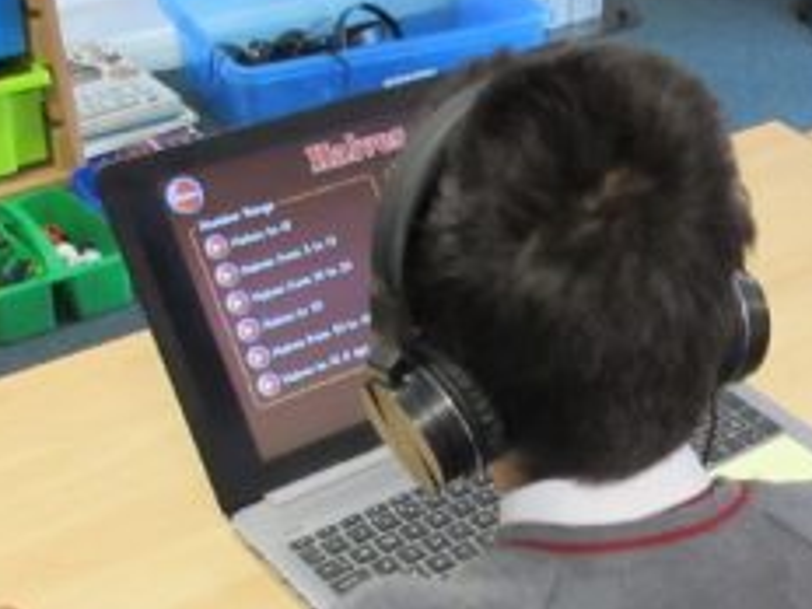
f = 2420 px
Question: Range to the headphone headband at x=432, y=379 (m)? No need to be exact. Just the number.
Answer: 1.2

Question: Measure how far the headphone headband at x=432, y=379 and the laptop keyboard at x=470, y=516 are from each other. Answer in m. No need to be exact. Just the number.
Answer: 0.3

Question: distance camera the laptop keyboard at x=470, y=516
Answer in m. No need to be exact. Just the number.
Answer: 1.4

Question: Based on this photo, what's the distance between pixel x=439, y=533 and pixel x=523, y=19 (m)? No need to be exact. Just the number.
Answer: 1.6

Question: Which is further into the scene, pixel x=439, y=533 or pixel x=50, y=225?
Answer: pixel x=50, y=225

Question: Could you estimate how far pixel x=761, y=586 is from the camera (m)? No need to be exact. Just the number.
Answer: 1.2

